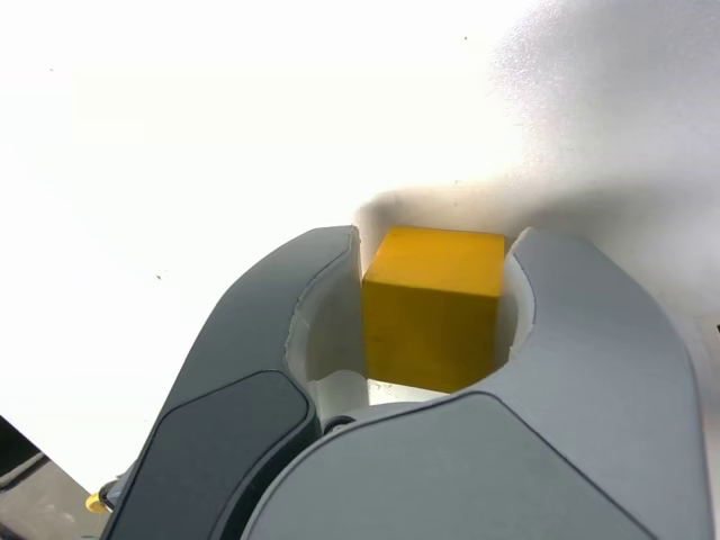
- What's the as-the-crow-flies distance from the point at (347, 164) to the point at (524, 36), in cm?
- About 6.7 centimeters.
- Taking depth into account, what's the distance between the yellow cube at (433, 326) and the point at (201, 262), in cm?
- About 12.3 centimeters.
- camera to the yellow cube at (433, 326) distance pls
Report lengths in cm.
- About 12.2 centimeters.
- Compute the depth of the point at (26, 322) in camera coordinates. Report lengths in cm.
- About 27.2 centimeters.
